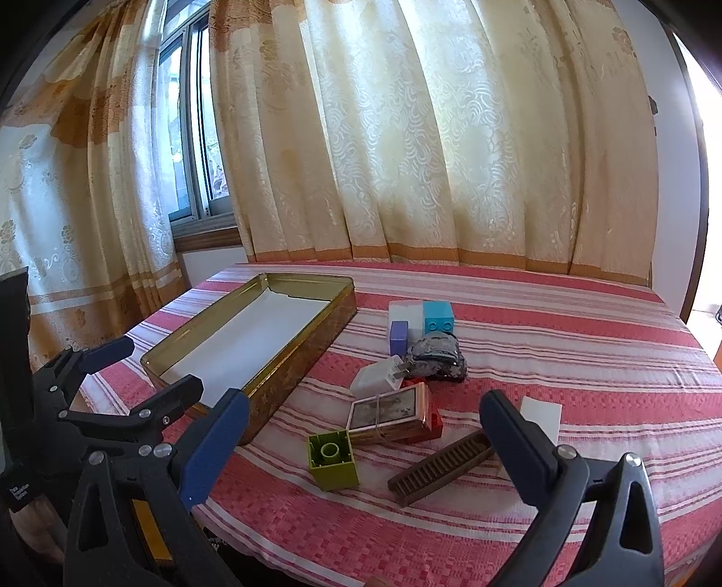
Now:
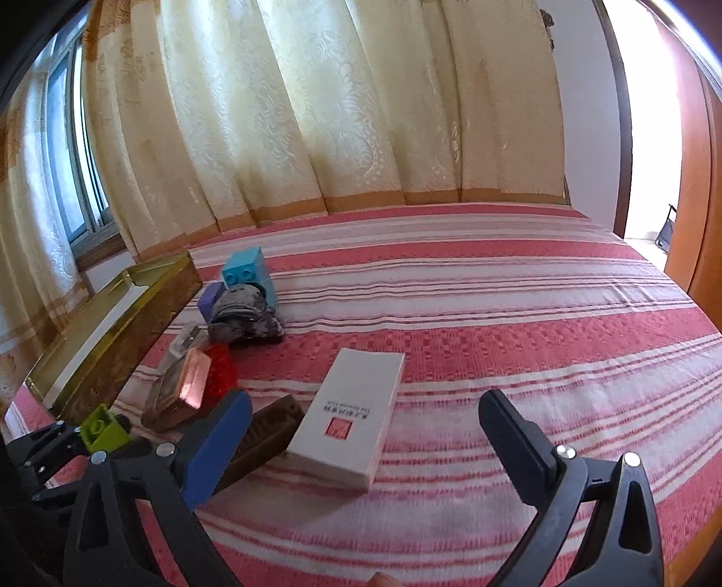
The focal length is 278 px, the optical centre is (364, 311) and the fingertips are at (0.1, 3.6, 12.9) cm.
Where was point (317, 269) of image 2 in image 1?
[471, 322]
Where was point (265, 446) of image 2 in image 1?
[476, 459]
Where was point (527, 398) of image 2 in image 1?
[616, 441]
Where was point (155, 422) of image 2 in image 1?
[368, 438]
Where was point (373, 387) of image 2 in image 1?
[545, 424]
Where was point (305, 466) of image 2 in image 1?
[499, 473]
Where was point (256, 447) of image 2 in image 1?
[470, 461]
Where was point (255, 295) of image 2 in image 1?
[457, 345]
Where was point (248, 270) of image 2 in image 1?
[449, 323]
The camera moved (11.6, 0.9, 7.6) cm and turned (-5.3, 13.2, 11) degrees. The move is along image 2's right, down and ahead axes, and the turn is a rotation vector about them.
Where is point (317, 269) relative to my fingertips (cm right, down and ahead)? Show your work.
Match in image 1: (471, 322)
Lens distortion: too large to triangulate
Depth by eye ~ 32.5 cm
Right of the camera ~ -5.7 cm
Down from the camera ~ -4.9 cm
Offset = (right, down, depth) - fingertips = (-5.7, -4.9, 32.5) - (0.1, 3.6, 12.9) = (-5.8, -8.5, 19.6) cm
Between the fingers? no
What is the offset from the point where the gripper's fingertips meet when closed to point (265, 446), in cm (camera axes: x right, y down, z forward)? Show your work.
Match in image 1: (476, 459)
Lens distortion: too large to triangulate
Depth by eye ~ 13.3 cm
Right of the camera ~ -5.5 cm
Down from the camera ~ 7.5 cm
Offset = (right, down, depth) - fingertips = (-5.5, 7.5, 13.3) - (0.1, 3.6, 12.9) = (-5.6, 3.9, 0.4) cm
Between the fingers? no
